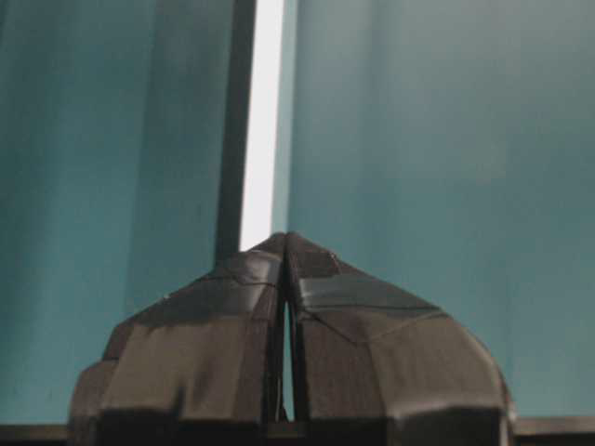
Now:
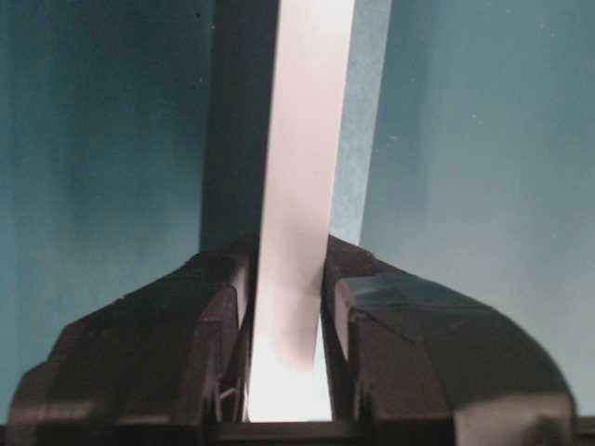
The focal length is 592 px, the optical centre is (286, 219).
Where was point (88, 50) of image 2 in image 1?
[150, 243]
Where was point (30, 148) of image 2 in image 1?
[117, 289]
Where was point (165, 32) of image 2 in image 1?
[186, 234]
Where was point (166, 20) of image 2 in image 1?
[187, 229]
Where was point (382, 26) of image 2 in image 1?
[285, 229]
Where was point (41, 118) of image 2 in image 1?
[124, 275]
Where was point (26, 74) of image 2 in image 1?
[119, 254]
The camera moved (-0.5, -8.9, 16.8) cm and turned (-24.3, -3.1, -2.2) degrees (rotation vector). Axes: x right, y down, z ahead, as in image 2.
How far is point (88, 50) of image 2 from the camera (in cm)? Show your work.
Same point in image 1: (150, 243)
Lens distortion: small
Corrected for the turn = (150, 243) rotated by (24.3, 3.1, 2.2) degrees = (179, -24)
Shift in x = 179 - 88 = 91 px
Pixels from centre = 179 - 286 = -107 px
Depth = (focal length · move right - pixels from centre · move ahead) / shift = (592 · (-0.5) - (-107) · 16.8) / 91 = (-296 - (-1797.6)) / 91 = 1501.6 / 91 = 16.5 cm
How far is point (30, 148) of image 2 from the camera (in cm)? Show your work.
Same point in image 1: (117, 289)
Lens distortion: small
Corrected for the turn = (117, 289) rotated by (24.3, 3.1, 2.2) degrees = (147, 26)
Shift in y = 26 - 148 = -122 px
Pixels from centre = 26 - 219 = -193 px
Depth = (focal length · move down - pixels from centre · move ahead) / shift = (592 · (-8.9) - (-193) · 16.8) / (-122) = (-5268.8 - (-3242.4)) / (-122) = -2026.4 / (-122) = 16.6 cm
